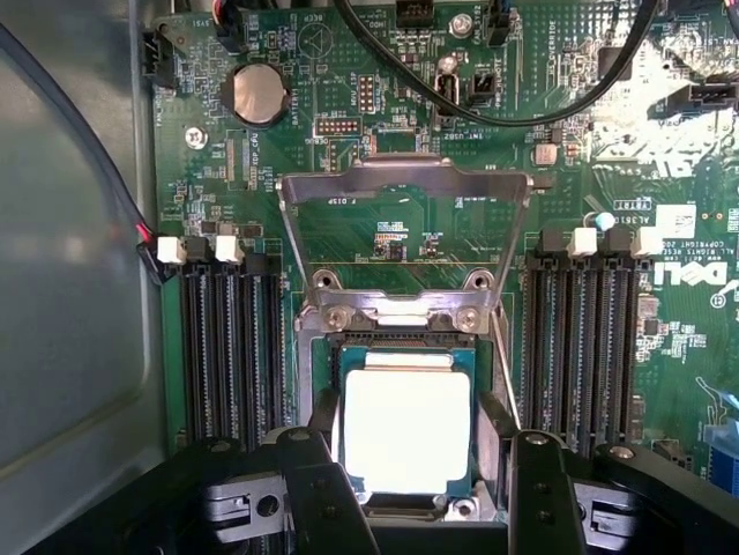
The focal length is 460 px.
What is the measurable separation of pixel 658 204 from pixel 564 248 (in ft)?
0.151

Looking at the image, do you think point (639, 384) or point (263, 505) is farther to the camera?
point (639, 384)

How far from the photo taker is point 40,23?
0.118 m

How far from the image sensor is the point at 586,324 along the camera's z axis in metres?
0.160

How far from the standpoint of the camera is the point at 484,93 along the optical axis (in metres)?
0.149

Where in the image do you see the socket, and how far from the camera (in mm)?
(482,361), 164 mm

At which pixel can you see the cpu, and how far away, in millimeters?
(407, 423), 145 millimeters

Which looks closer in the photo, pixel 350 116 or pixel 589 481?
pixel 589 481

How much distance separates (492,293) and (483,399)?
0.035 m

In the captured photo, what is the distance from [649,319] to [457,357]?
7.2cm

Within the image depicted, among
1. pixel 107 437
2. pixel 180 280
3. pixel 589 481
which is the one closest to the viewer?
pixel 589 481

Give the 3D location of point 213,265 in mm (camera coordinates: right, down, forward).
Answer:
(-54, -6, 158)

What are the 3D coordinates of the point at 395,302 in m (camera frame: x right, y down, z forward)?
(0.009, 0.007, 0.160)

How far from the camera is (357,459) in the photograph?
0.482 feet

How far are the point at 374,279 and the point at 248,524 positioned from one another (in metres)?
0.092

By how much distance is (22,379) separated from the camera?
0.370 ft

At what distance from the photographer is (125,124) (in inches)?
6.12

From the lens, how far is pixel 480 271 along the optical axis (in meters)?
0.163

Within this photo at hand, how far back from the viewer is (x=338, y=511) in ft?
0.257
